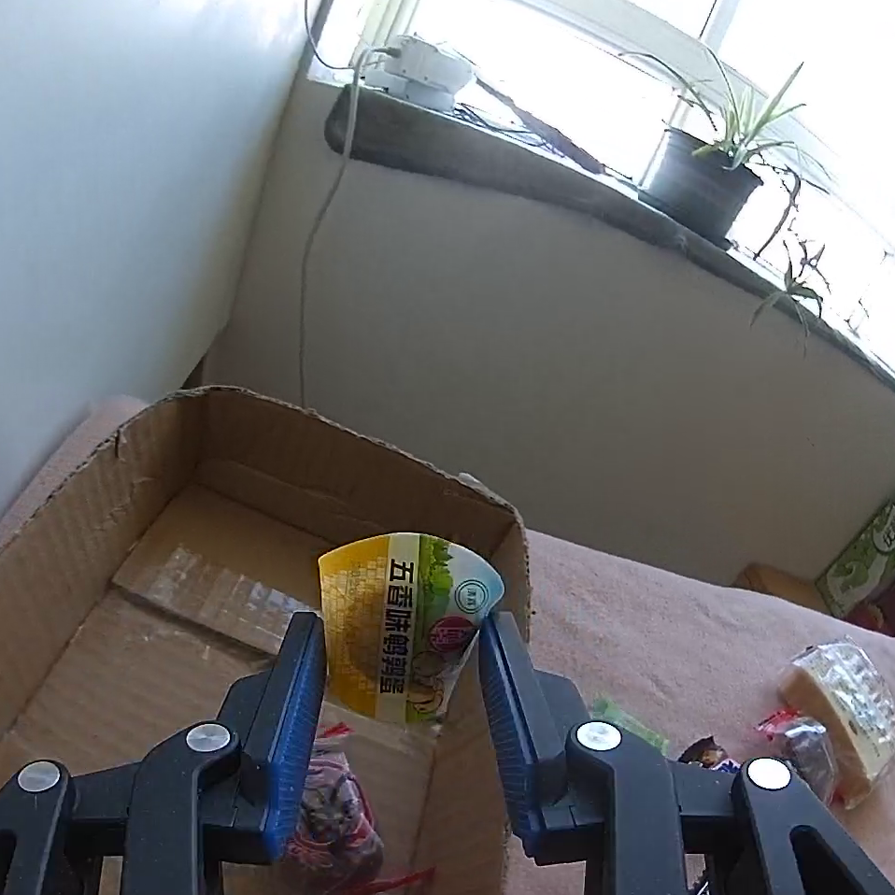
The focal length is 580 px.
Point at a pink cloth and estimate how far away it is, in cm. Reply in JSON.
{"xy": [686, 654], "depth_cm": 31.6}
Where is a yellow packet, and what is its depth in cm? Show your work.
Pixel: (405, 603)
Endpoints: (326, 632), (480, 622)
Size in pixels = √((480 − 326)² + (632 − 622)²) = 154 px
Real size ≈ 3.2 cm
Distance from the camera = focal length × real size ÷ size in pixels = 580 × 3.2 ÷ 154 = 12.1 cm
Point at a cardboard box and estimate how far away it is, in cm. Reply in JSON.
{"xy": [157, 583], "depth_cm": 22.8}
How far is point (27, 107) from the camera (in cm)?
14.8
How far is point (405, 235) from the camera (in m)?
0.609
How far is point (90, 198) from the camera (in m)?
0.233
